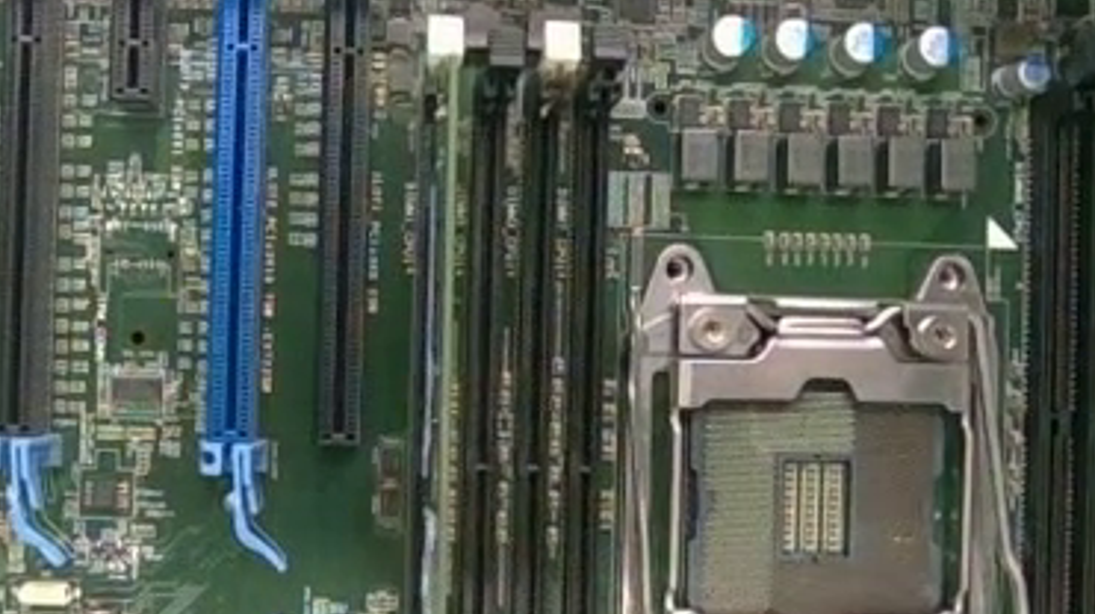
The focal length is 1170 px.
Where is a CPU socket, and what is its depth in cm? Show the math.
Pixel: (813, 450)
Endpoints: (623, 504), (1001, 508)
Size in pixels = sqrt((1001 - 623)**2 + (508 - 504)**2) = 378 px
Physical size ~ 7.7 cm
Depth = focal length * physical size / size in pixels = 1170 * 7.7 / 378 = 23.8 cm
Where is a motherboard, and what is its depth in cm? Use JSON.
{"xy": [470, 273], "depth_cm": 23.1}
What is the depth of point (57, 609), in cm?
22.9
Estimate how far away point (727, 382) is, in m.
0.23
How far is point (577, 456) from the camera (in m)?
0.23
